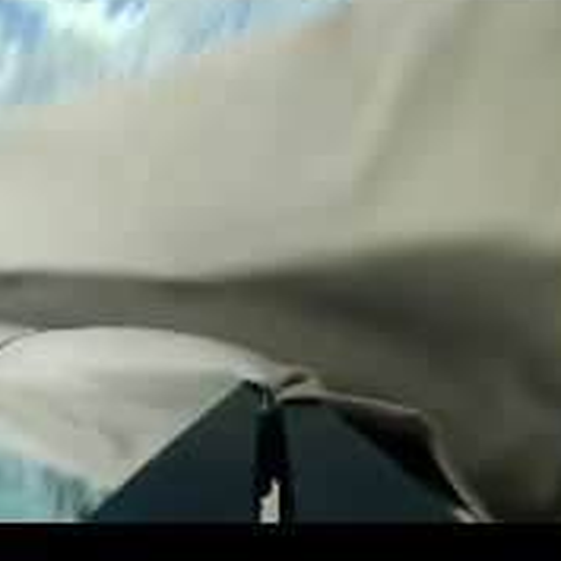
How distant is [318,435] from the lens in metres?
0.127

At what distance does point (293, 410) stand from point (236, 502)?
3.2 cm

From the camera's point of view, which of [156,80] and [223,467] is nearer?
[223,467]

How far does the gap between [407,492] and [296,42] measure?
0.221 m

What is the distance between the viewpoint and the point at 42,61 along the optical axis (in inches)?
15.21

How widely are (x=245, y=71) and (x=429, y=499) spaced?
234 millimetres

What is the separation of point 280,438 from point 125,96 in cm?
24.6

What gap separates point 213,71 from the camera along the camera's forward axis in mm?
314

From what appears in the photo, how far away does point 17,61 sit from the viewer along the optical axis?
15.79 inches

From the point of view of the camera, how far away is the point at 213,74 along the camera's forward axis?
31.4 centimetres

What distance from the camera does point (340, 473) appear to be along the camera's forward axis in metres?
0.113

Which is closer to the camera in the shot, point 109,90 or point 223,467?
point 223,467

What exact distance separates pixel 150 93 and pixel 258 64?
0.062 metres

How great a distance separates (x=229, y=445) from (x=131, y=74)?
0.262 m

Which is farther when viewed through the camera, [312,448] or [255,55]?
[255,55]

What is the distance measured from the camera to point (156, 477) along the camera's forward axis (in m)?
0.110

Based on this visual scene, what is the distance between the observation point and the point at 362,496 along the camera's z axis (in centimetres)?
10.6

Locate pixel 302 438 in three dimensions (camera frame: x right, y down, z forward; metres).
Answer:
(0.004, 0.028, 0.127)

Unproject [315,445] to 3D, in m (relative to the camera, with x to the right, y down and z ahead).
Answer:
(0.006, 0.028, 0.124)

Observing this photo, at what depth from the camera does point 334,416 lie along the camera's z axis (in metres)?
0.138

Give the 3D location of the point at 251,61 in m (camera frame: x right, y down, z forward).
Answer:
(-0.012, -0.090, 0.302)
